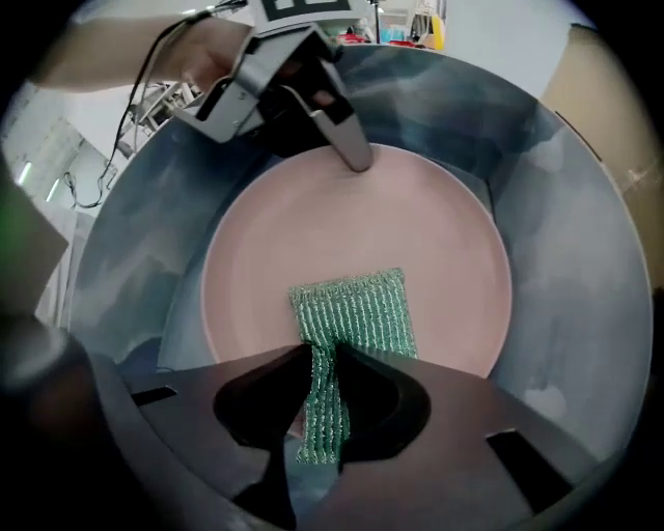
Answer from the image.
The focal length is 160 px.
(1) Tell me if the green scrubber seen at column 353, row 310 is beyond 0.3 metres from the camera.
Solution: No
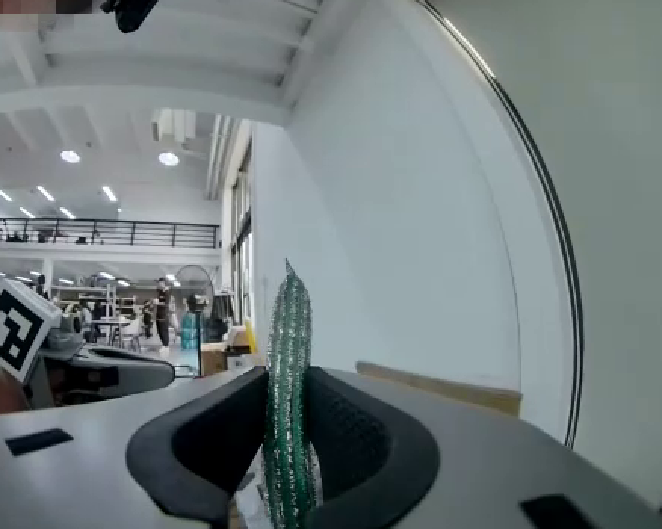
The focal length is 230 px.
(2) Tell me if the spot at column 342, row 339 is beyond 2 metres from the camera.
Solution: No
